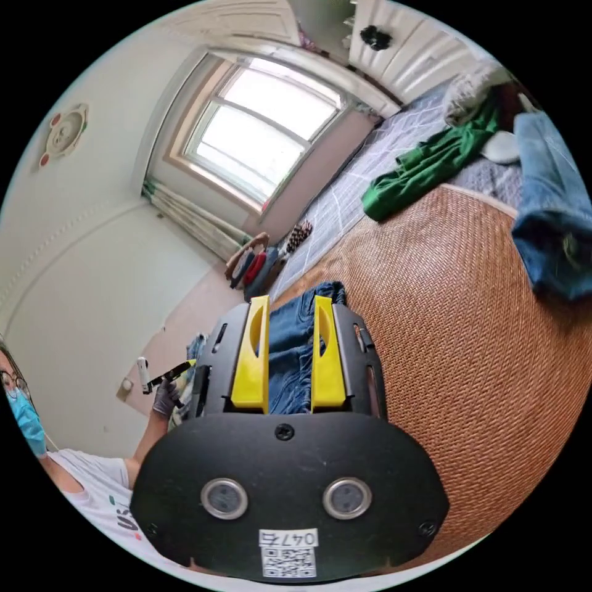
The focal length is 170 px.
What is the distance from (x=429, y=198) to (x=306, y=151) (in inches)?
115.13

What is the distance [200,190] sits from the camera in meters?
2.566

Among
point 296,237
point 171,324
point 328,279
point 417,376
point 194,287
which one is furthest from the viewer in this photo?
point 194,287

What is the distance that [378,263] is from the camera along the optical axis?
38.1 centimetres

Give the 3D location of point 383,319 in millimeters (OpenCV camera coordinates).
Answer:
(152, 30, 283)

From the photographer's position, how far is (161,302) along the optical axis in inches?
86.38

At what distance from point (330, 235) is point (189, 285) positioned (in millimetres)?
2688

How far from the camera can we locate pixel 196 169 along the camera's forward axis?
2295 millimetres

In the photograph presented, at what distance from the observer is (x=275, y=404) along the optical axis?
39.6cm

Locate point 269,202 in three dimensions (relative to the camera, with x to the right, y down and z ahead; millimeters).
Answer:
(-481, -1779, 2779)

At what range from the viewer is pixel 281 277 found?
4.166 feet

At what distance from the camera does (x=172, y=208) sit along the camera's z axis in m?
2.560

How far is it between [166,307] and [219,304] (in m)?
0.905

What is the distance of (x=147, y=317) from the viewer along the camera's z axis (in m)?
1.949

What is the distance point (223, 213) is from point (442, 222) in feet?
11.578

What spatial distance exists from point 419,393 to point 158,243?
3.773 m

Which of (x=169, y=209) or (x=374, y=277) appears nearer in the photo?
(x=374, y=277)

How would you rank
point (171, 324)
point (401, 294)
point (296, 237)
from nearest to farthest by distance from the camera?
point (401, 294)
point (296, 237)
point (171, 324)

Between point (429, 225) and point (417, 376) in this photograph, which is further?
point (429, 225)

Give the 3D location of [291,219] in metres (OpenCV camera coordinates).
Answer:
(-0.086, -1.501, 2.925)

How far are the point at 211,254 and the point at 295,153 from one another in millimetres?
2564

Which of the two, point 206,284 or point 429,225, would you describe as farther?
point 206,284

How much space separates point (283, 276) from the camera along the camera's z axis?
1224 mm
